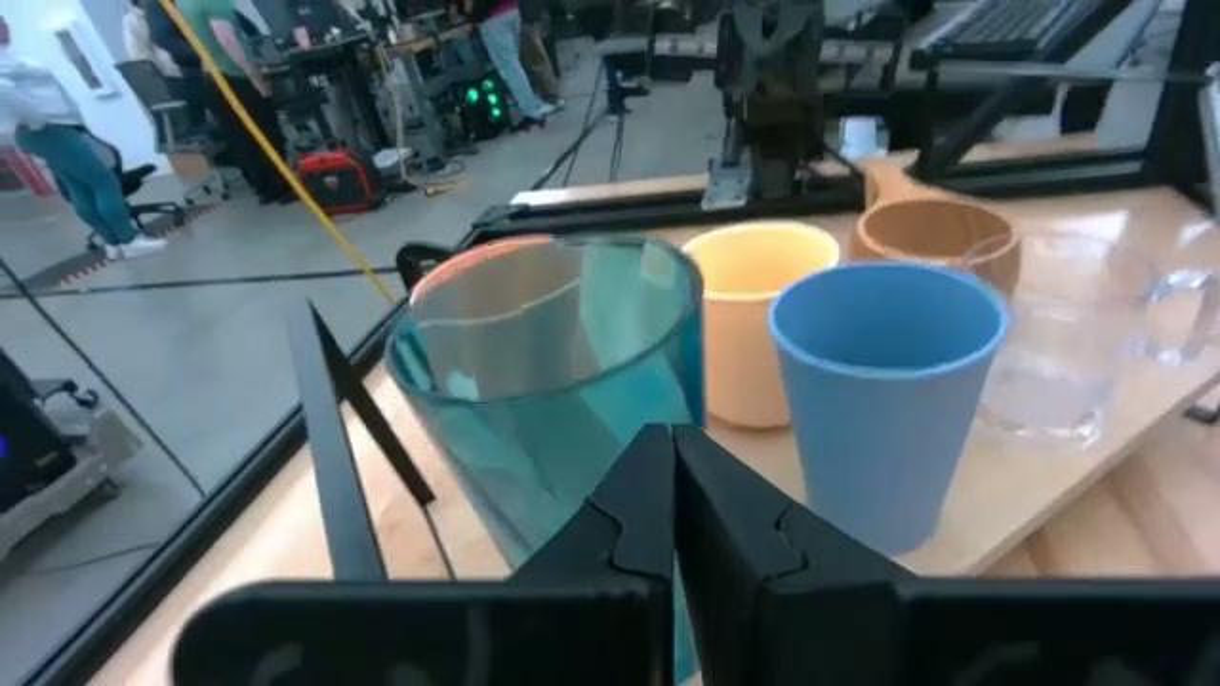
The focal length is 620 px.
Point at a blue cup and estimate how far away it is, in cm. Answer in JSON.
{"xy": [887, 326], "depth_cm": 26.0}
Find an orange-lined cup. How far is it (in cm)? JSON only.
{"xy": [755, 256], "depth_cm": 35.5}
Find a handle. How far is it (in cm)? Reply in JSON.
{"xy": [1188, 279], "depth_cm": 25.6}
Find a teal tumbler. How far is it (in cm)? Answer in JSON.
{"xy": [544, 349], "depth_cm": 21.7}
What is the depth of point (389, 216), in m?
3.934
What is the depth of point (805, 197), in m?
0.675
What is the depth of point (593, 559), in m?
0.061
